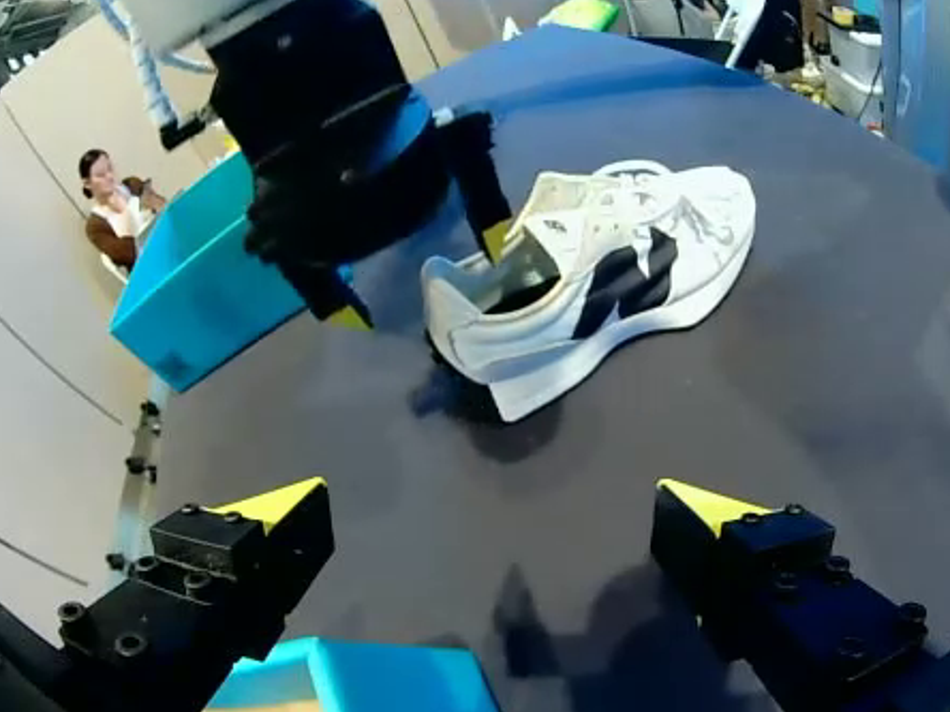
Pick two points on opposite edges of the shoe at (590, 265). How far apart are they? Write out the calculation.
Physical size ≈ 13.0 cm
Edge pixels: (543, 177), (630, 338)
Apparent size = sqrt((630 - 543)^2 + (338 - 177)^2) = 183 px
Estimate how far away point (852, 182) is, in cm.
34.5
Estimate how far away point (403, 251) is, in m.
0.512
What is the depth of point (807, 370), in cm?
26.2
